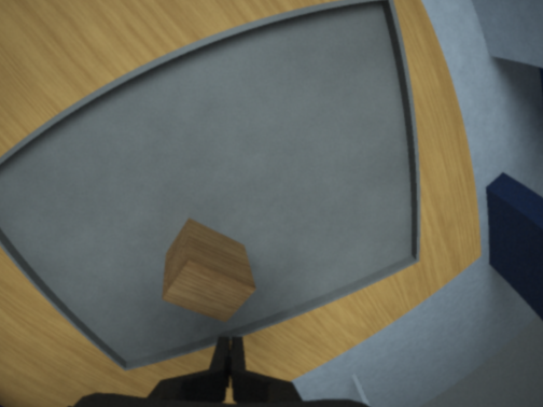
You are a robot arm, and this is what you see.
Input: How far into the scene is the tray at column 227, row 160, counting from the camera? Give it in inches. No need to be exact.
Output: Approximately 7 inches
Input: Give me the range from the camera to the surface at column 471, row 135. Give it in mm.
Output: Approximately 1169 millimetres
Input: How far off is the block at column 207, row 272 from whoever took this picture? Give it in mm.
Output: Approximately 164 millimetres
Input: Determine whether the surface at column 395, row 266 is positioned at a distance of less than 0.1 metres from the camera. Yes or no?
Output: No
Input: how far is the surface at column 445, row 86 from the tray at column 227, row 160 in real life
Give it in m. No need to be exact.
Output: Approximately 0.18 metres
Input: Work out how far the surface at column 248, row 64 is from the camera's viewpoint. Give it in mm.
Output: Approximately 161 millimetres
